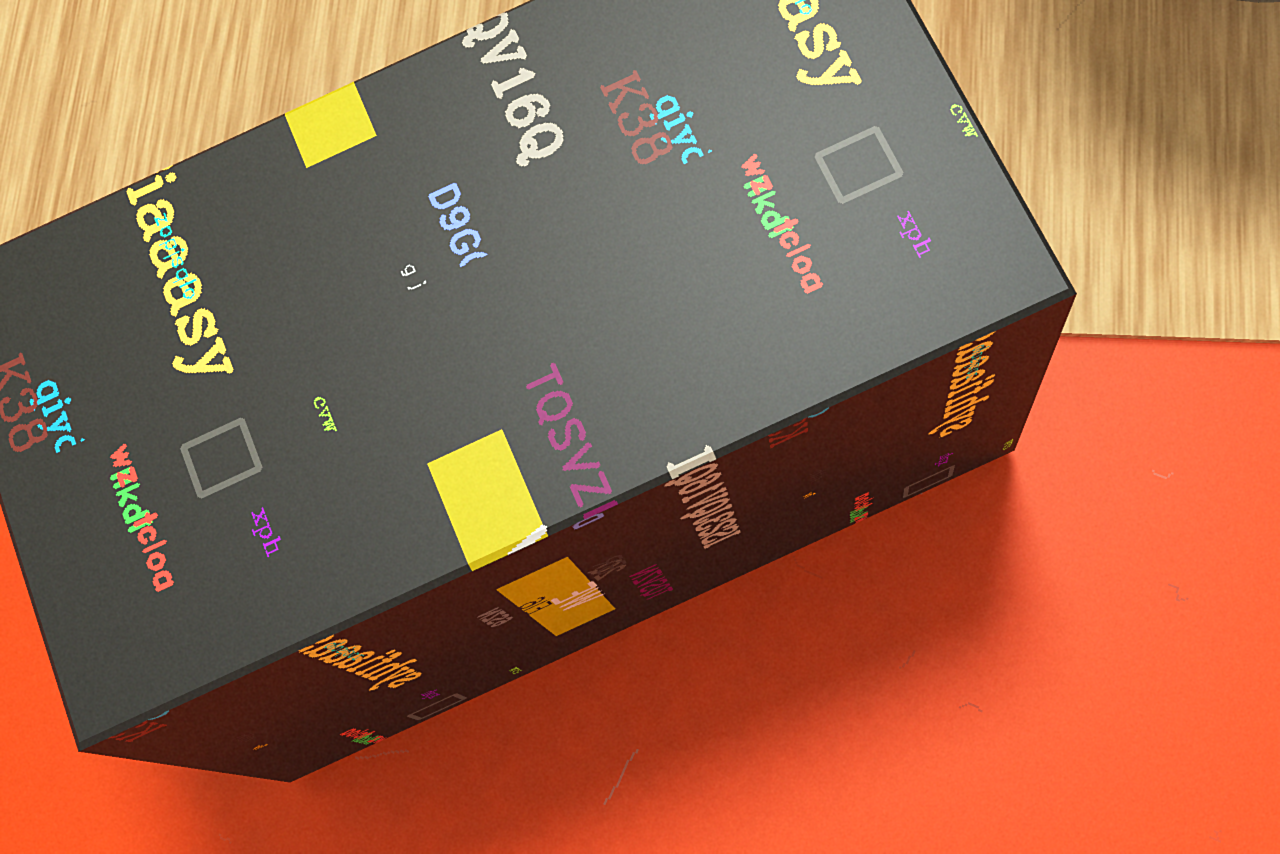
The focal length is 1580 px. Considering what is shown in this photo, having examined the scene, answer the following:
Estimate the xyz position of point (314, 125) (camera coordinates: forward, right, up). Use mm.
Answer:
(203, -42, 39)

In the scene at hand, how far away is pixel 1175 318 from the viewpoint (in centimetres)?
25.9

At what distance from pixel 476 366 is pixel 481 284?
11 mm

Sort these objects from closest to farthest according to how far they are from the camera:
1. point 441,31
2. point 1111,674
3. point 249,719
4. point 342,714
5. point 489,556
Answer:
point 489,556 < point 249,719 < point 342,714 < point 1111,674 < point 441,31

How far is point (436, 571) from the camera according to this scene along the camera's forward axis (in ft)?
0.609

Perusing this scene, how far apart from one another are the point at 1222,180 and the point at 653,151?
0.118m

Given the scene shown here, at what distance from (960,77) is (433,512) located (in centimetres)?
13.8

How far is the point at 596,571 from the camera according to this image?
0.696 feet

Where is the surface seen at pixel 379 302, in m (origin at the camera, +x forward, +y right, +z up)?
(0.196, -0.032, 0.015)

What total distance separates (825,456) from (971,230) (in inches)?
1.43

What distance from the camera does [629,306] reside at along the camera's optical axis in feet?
0.628

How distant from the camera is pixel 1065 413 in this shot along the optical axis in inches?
10.20

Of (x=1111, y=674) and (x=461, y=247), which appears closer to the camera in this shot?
(x=461, y=247)

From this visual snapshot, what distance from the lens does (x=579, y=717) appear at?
25.6 centimetres

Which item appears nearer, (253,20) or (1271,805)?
(1271,805)

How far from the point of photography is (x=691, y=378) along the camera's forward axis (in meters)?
0.188

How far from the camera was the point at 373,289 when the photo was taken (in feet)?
0.644
